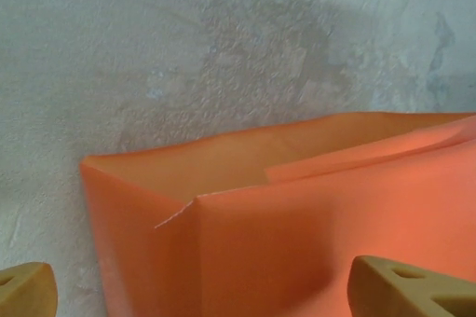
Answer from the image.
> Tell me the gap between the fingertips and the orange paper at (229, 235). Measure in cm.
2.2 cm
